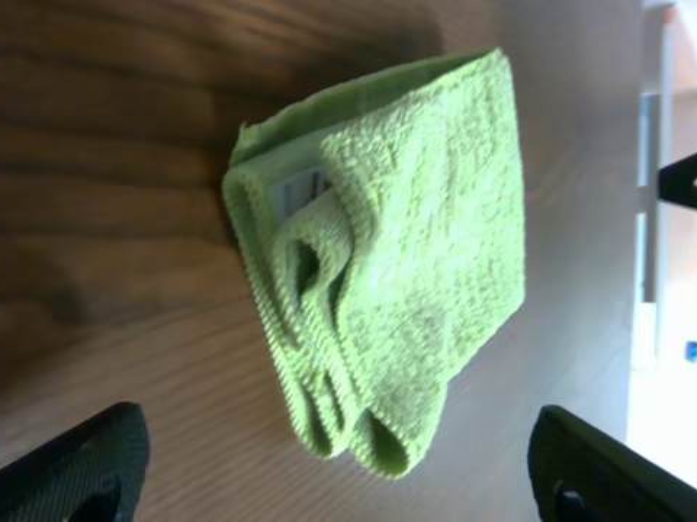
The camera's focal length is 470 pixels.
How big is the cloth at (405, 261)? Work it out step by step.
Physical span ≈ 12.1 cm
Endpoints: (351, 82), (445, 393)
Span in the image = sqrt((445 - 351)^2 + (393 - 82)^2) = 325 px
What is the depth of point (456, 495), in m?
0.280
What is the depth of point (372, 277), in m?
0.153
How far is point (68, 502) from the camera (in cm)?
7.0
